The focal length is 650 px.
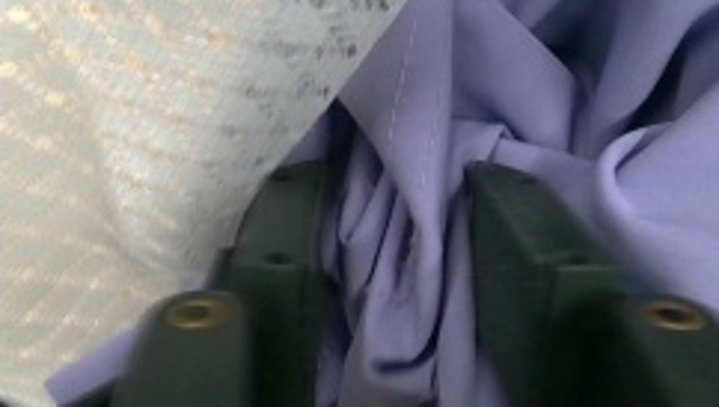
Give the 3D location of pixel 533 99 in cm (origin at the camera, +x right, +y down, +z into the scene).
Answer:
(2.9, -1.7, 10.7)

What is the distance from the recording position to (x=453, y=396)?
9.1cm

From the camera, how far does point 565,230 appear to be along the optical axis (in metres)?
0.081

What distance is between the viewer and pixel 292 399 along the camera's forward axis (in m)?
0.079

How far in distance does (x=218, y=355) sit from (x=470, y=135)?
0.197 ft

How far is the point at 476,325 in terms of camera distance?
9.5 cm

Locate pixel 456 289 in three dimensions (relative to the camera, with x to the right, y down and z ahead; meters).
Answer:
(0.014, 0.013, 0.097)

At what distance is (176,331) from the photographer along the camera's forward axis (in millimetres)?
66

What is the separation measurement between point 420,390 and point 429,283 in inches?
0.62

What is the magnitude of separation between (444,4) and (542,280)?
0.048 meters

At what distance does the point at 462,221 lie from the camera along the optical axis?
3.99 inches

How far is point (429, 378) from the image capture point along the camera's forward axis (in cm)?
9.5

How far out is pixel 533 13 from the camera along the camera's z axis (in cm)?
10.9
